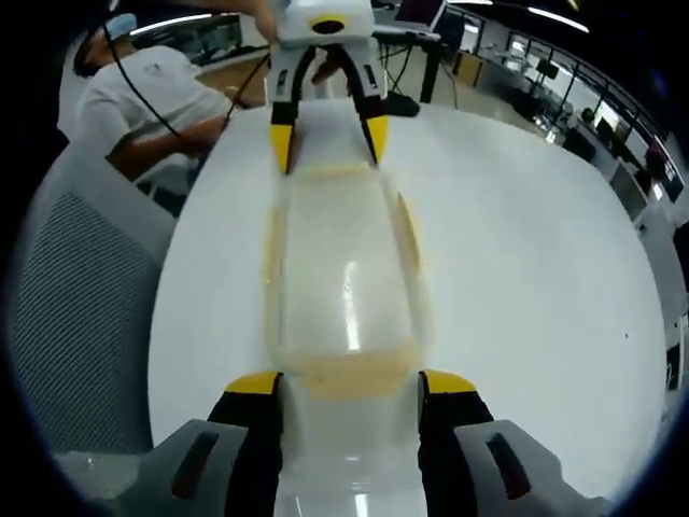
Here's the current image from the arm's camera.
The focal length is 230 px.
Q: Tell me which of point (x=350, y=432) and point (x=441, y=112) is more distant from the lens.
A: point (x=441, y=112)
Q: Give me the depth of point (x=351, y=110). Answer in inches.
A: Depth: 12.0 inches.
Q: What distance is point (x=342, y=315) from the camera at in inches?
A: Approximately 6.0 inches.
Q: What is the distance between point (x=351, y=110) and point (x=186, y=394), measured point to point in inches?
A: Estimated: 16.2 inches.
